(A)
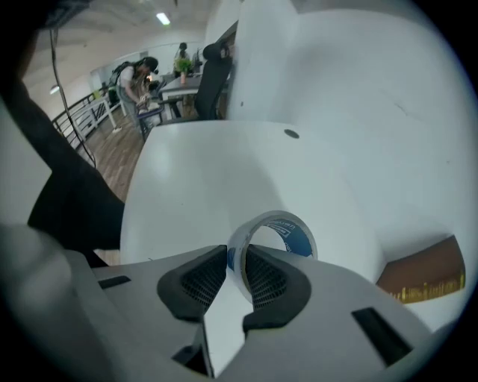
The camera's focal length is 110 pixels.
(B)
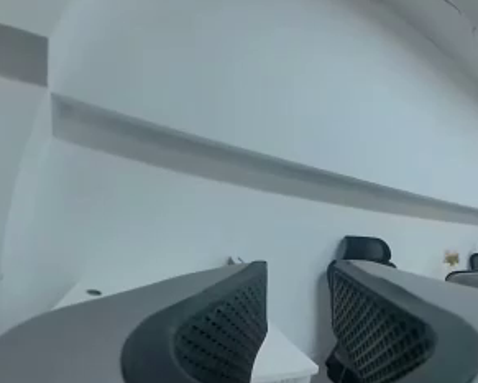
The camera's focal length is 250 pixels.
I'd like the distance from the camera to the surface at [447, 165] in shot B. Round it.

168 centimeters.

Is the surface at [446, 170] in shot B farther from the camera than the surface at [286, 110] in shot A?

Yep.

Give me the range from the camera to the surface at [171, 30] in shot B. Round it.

104 centimeters.

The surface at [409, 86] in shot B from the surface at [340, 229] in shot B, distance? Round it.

132 centimeters.

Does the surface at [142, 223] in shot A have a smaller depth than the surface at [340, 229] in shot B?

Yep.

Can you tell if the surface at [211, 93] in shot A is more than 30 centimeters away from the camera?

Yep.

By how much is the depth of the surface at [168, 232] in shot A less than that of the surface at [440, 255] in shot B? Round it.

162 centimeters.

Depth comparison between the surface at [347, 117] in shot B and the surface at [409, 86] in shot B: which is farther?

The surface at [409, 86] in shot B.

